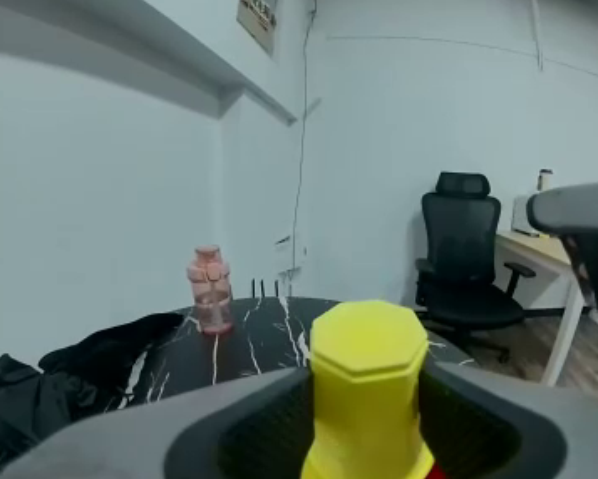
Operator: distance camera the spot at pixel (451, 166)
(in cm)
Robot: 144.4cm.
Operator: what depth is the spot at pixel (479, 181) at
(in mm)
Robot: 1260mm.
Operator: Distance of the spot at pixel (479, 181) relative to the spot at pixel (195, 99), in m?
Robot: 1.562m.
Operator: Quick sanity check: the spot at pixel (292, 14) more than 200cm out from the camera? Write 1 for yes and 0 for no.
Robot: 0
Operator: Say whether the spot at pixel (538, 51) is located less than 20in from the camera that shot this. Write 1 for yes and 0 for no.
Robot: 0
